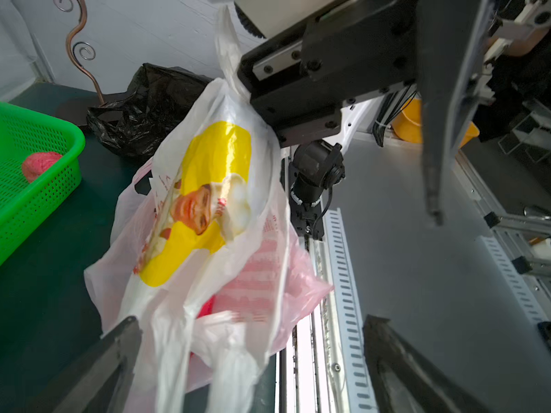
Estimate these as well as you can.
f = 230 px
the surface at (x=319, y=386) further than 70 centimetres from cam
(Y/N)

N

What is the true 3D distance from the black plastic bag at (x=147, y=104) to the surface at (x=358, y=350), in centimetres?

55.8 centimetres

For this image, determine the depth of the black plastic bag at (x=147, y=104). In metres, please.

0.435 metres

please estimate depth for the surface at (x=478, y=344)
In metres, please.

0.435 metres

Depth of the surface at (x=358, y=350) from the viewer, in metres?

0.380 metres

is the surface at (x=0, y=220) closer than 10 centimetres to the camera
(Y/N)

N

